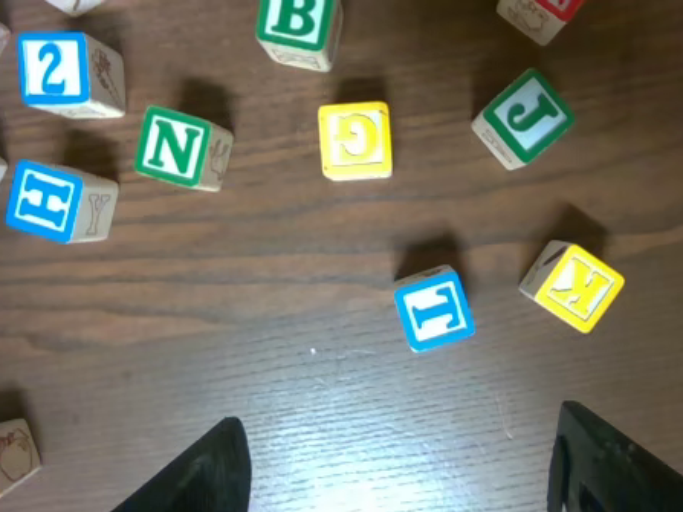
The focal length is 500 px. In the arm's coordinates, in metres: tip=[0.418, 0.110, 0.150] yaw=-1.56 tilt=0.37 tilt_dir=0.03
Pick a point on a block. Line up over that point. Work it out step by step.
Block: pixel (524, 119)
Spot straight below the gripper: (394, 323)
Offset right in the image ≈ 0.056 m
Offset up in the image ≈ 0.093 m
Image right, in the arm's axes = (cos(yaw), sin(yaw)) = (cos(-1.56), sin(-1.56)) = (0.011, -1.000)
Image up, in the arm's axes = (-sin(yaw), cos(yaw)) = (1.000, 0.011)
Move = offset right × image right + offset up × image up = 0.056 × (0.011, -1.000) + 0.093 × (1.000, 0.011) = (0.094, -0.055) m
Goal = tip + move = (0.418, 0.110) + (0.094, -0.055) = (0.512, 0.055) m
Length of the move = √(0.094² + (-0.055)²) = 0.109 m
Lined up already (within 0.02 m)? 0.109 ≥ 0.02, so no
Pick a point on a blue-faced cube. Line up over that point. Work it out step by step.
Blue-faced cube: pixel (430, 297)
Spot straight below the gripper: (394, 323)
Offset right in the image ≈ 0.016 m
Offset up in the image ≈ 0.017 m
Image right, in the arm's axes = (cos(yaw), sin(yaw)) = (cos(-1.56), sin(-1.56)) = (0.011, -1.000)
Image up, in the arm's axes = (-sin(yaw), cos(yaw)) = (1.000, 0.011)
Move = offset right × image right + offset up × image up = 0.016 × (0.011, -1.000) + 0.017 × (1.000, 0.011) = (0.017, -0.016) m
Goal = tip + move = (0.418, 0.110) + (0.017, -0.016) = (0.435, 0.094) m
Length of the move = √(0.017² + (-0.016)²) = 0.023 m
Lined up already (within 0.02 m)? 0.023 ≥ 0.02, so no
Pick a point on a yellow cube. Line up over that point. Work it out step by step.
Yellow cube: pixel (355, 123)
Spot straight below the gripper: (394, 323)
Offset right in the image ≈ -0.016 m
Offset up in the image ≈ 0.091 m
Image right, in the arm's axes = (cos(yaw), sin(yaw)) = (cos(-1.56), sin(-1.56)) = (0.011, -1.000)
Image up, in the arm's axes = (-sin(yaw), cos(yaw)) = (1.000, 0.011)
Move = offset right × image right + offset up × image up = -0.016 × (0.011, -1.000) + 0.091 × (1.000, 0.011) = (0.091, 0.017) m
Goal = tip + move = (0.418, 0.110) + (0.091, 0.017) = (0.509, 0.127) m
Length of the move = √(0.091² + 0.017²) = 0.093 m
Lined up already (within 0.02 m)? 0.093 ≥ 0.02, so no
